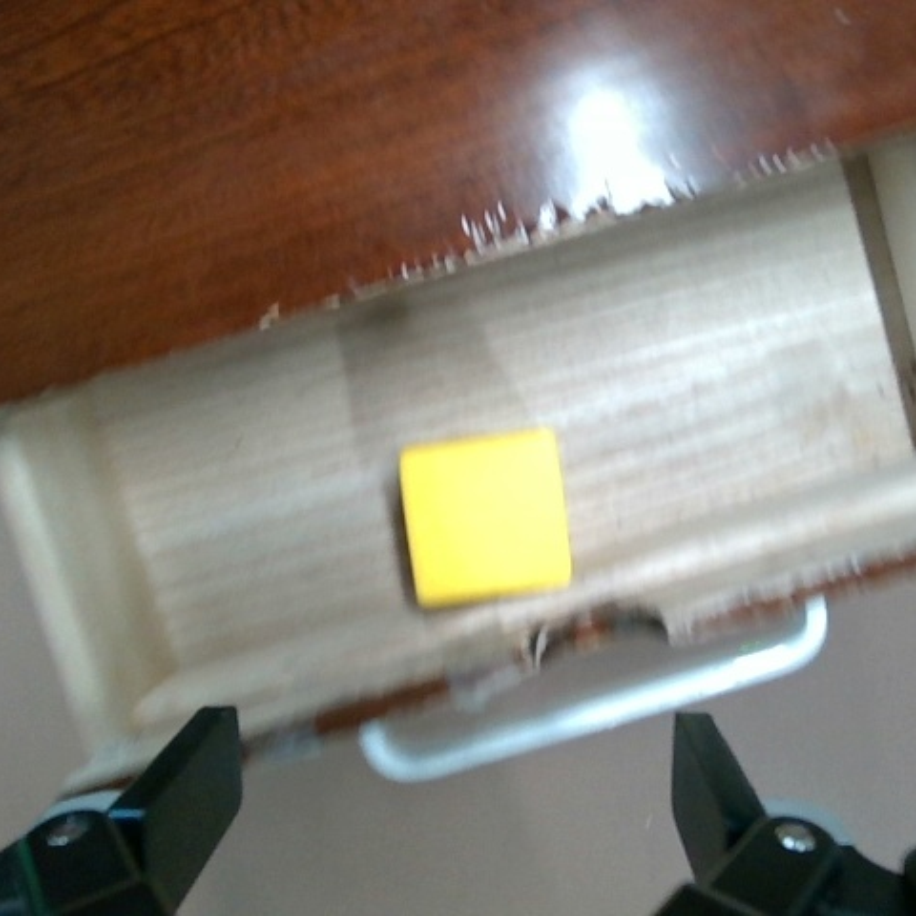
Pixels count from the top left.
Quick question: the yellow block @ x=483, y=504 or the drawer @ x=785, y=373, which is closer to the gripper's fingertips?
yellow block
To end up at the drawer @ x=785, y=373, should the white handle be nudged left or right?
right
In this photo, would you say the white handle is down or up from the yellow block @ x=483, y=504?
down
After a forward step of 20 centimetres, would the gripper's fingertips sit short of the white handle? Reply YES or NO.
NO
